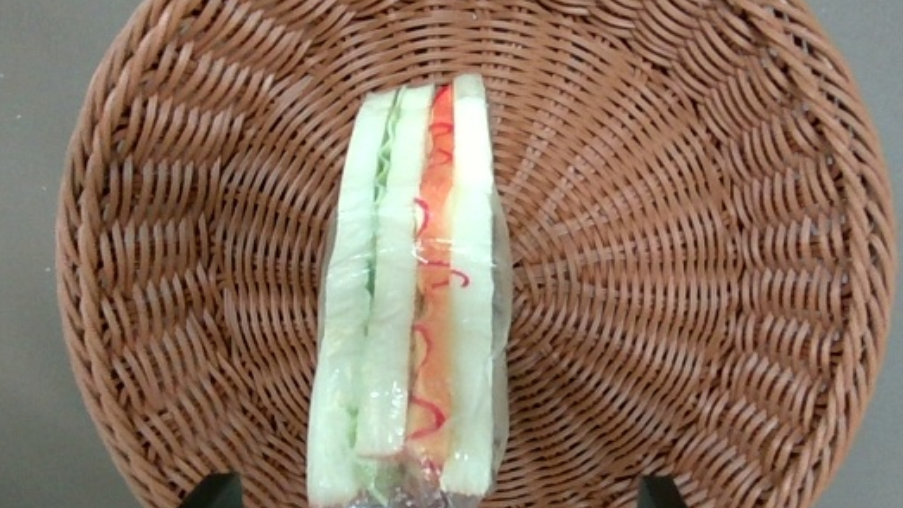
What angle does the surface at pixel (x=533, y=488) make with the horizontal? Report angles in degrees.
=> 2
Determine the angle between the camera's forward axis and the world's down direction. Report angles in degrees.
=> 10
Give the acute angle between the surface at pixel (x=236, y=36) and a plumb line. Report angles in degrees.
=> 27
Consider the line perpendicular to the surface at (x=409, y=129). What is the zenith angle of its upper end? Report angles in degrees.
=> 46
